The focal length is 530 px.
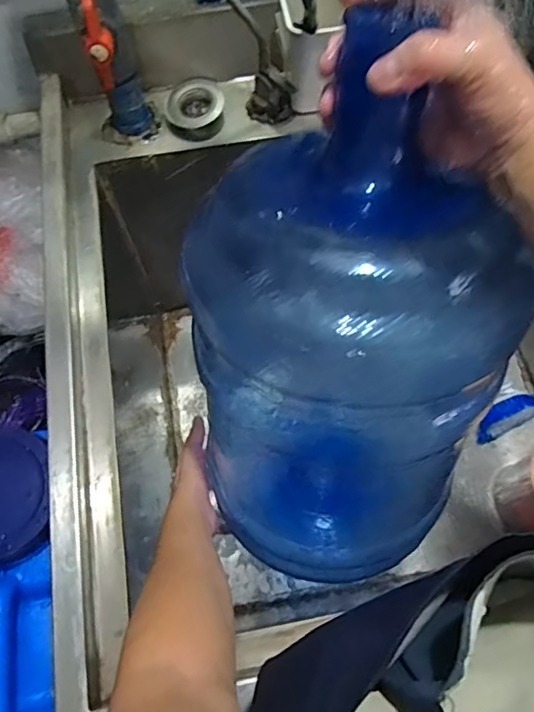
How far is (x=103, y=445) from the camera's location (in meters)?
0.491

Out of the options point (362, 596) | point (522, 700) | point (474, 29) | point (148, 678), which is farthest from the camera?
point (362, 596)

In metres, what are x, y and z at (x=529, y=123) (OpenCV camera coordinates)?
(0.148, -0.131, 0.301)

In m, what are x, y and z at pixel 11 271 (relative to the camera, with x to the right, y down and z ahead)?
(-0.398, -0.132, 0.835)

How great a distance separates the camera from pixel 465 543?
81.8 centimetres

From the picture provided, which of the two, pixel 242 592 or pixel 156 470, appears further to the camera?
pixel 156 470

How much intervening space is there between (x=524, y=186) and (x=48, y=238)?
1.449 ft

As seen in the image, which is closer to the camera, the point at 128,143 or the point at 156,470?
the point at 128,143

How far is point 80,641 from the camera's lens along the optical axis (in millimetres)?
409

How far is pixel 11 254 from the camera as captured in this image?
0.832 m

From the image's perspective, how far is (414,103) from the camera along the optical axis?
1.074 feet

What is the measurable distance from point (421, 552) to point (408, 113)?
678 mm

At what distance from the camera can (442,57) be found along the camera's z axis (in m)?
0.271

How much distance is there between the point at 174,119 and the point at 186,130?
0.018 m

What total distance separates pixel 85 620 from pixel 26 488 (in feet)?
0.422

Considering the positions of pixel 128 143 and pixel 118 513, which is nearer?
pixel 118 513

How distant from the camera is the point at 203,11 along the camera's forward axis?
2.009 ft

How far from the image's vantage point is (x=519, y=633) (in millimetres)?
265

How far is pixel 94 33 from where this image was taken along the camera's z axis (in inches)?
19.67

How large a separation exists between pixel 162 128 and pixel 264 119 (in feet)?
0.401

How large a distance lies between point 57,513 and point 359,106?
1.247 feet

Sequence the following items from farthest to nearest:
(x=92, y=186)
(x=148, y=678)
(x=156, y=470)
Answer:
(x=156, y=470), (x=92, y=186), (x=148, y=678)

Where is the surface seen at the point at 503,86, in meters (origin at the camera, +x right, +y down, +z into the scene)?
(0.128, -0.145, 0.288)
